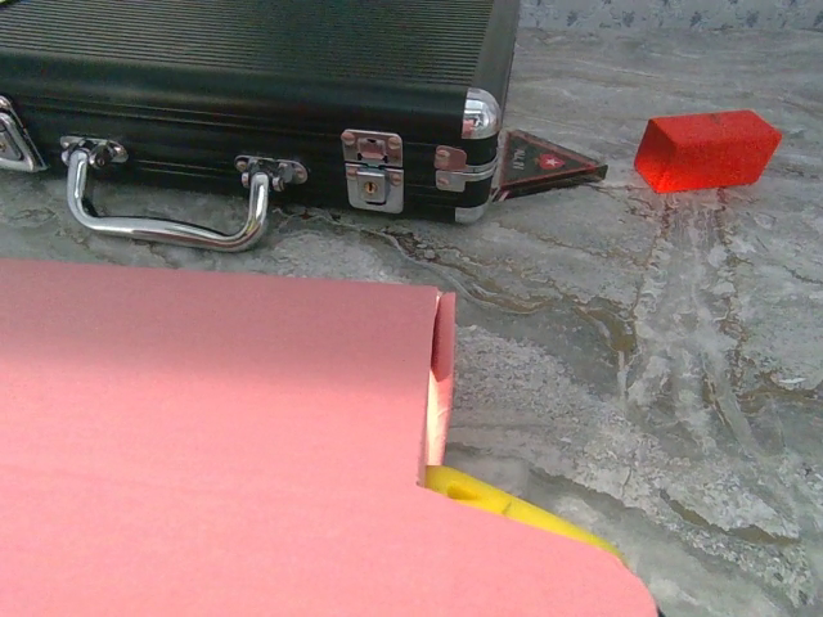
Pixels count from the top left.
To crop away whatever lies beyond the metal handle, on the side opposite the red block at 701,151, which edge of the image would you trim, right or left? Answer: left
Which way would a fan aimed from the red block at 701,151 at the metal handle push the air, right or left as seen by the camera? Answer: left
